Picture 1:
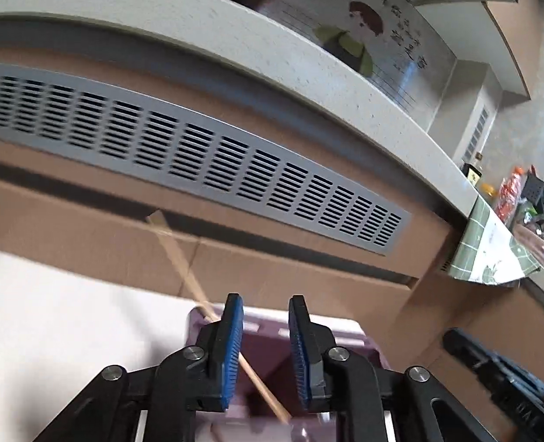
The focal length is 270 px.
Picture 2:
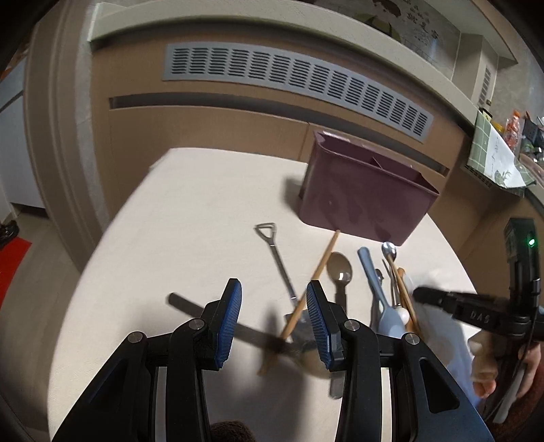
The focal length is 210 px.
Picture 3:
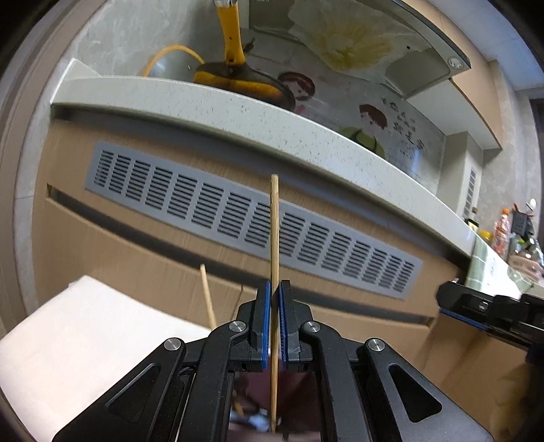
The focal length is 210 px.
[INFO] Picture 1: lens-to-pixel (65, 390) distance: 142 mm
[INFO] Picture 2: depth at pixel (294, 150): 411 mm
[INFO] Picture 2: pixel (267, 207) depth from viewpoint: 287 mm
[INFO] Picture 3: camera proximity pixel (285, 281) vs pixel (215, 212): Pixel (285, 281)
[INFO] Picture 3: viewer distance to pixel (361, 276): 300 mm
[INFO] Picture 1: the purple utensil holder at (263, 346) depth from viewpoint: 200 mm
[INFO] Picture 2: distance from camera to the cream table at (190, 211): 249 mm
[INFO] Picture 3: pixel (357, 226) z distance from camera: 286 mm
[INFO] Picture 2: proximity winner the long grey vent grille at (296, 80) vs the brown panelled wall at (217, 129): The long grey vent grille
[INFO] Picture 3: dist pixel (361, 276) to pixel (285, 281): 229 mm
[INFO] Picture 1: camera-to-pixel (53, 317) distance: 194 mm
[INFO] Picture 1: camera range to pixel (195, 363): 72 mm
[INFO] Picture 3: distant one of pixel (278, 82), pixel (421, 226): Pixel (278, 82)
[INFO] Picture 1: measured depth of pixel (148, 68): 198 mm
